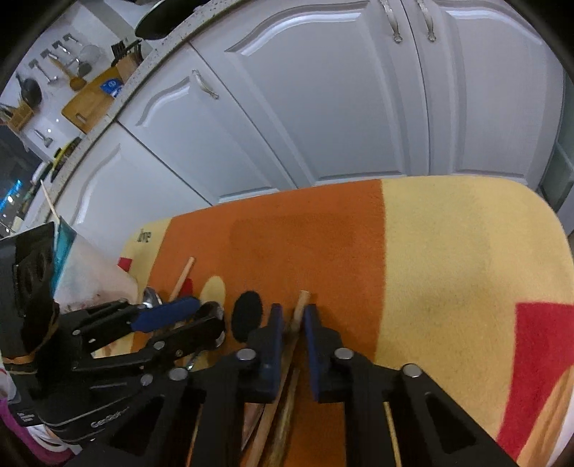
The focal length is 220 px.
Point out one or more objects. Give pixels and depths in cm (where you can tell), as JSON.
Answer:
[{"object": "orange-and-yellow spotted cloth", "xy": [448, 252], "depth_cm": 10.3}, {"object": "wooden cutting board", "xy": [92, 102]}]

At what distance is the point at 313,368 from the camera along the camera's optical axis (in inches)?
3.01

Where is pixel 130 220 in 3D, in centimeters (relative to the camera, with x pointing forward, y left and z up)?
(63.2, 56.1, 12.4)

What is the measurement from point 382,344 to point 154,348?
4.82 inches

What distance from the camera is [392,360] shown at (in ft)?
0.315

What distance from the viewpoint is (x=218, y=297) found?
0.168 metres

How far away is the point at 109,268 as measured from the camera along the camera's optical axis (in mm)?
212

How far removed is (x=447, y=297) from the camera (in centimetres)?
9.5

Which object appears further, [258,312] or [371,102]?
[371,102]

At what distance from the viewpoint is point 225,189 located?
85.5 cm

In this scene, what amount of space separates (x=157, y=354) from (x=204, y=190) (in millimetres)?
910

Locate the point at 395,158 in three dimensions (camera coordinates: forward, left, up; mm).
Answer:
(521, -298, 269)

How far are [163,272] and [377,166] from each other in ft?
1.971

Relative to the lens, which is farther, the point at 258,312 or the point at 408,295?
the point at 258,312

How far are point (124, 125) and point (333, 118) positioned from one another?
71.8 cm

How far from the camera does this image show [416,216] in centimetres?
12.2

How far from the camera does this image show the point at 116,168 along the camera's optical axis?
0.554m

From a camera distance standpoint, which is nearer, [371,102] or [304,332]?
[304,332]
